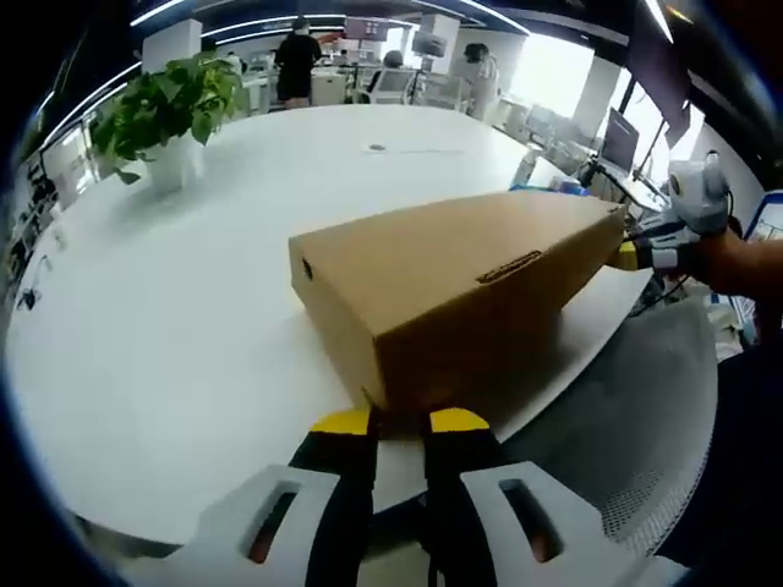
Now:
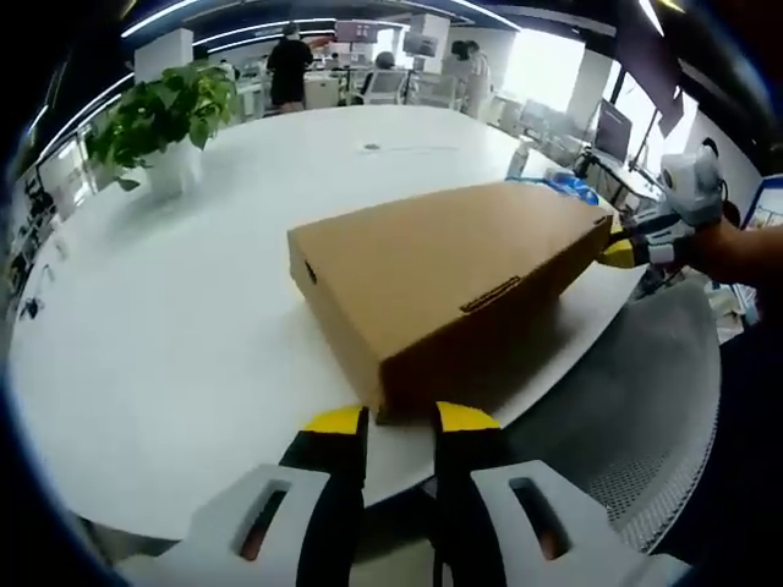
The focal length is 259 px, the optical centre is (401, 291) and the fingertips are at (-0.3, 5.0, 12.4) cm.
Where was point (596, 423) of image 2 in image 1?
[592, 443]
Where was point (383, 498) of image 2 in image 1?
[385, 508]
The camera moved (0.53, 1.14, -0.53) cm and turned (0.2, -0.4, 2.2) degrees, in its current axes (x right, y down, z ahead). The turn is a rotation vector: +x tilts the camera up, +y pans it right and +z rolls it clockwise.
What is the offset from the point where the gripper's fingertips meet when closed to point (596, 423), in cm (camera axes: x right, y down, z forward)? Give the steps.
In image 1: (592, 443)
Lens distortion: too large to triangulate
Depth ≈ 16.8 cm
Right of the camera ≈ 18.5 cm
Down from the camera ≈ 12.6 cm
From the fingertips = (right, down, depth) − fingertips = (18.5, 12.6, 16.8) − (-0.3, 5.0, 12.4) = (18.8, 7.6, 4.4) cm
Between the fingers? no
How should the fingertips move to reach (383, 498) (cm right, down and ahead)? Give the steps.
In image 1: (385, 508)
Lens distortion: too large to triangulate
Depth ≈ 15.3 cm
Right of the camera ≈ -1.4 cm
Down from the camera ≈ 16.1 cm
From the fingertips = (right, down, depth) − fingertips = (-1.4, 16.1, 15.3) − (-0.3, 5.0, 12.4) = (-1.1, 11.1, 2.9) cm
Between the fingers? no
